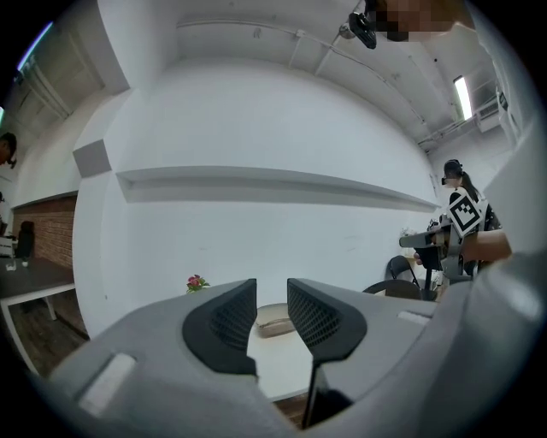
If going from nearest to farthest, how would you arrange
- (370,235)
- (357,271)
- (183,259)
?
1. (183,259)
2. (357,271)
3. (370,235)

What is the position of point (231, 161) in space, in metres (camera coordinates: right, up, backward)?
(-0.234, 0.305, -0.654)

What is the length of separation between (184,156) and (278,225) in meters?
0.702

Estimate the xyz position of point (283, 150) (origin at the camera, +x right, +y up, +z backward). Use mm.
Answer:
(58, 409, -746)

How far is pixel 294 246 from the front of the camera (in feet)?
2.761

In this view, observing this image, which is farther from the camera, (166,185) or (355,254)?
(355,254)

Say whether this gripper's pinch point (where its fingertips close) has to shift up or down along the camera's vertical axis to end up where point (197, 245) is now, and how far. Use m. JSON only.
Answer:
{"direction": "down", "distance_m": 0.120}

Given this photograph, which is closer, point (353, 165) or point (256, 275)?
point (256, 275)

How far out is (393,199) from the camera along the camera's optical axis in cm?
127.2

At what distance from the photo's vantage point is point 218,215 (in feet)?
2.471

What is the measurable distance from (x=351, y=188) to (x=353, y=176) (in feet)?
0.669

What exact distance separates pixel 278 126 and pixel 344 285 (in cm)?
129.5

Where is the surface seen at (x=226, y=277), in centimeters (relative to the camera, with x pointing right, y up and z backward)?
(-28.1, -36.3, -70.3)

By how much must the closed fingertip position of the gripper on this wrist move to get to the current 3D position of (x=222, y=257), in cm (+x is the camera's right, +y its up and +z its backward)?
(-31.3, -19.1, -60.8)

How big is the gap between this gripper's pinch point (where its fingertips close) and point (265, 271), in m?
0.720

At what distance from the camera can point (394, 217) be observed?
47.97 inches

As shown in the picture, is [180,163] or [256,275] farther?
[256,275]

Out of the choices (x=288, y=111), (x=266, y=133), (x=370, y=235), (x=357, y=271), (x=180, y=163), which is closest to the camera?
(x=180, y=163)

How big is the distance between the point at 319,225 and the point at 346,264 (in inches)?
16.23

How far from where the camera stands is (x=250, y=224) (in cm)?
79.4

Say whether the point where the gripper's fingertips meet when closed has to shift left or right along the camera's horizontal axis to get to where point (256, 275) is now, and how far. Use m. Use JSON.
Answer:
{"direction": "left", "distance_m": 0.113}

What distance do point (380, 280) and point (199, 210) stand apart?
1.718m

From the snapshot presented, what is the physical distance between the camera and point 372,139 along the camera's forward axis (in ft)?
3.536

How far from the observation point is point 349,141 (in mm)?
942

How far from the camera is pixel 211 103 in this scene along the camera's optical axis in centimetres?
68.4

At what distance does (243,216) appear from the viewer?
790 millimetres

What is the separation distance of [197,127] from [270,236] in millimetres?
833
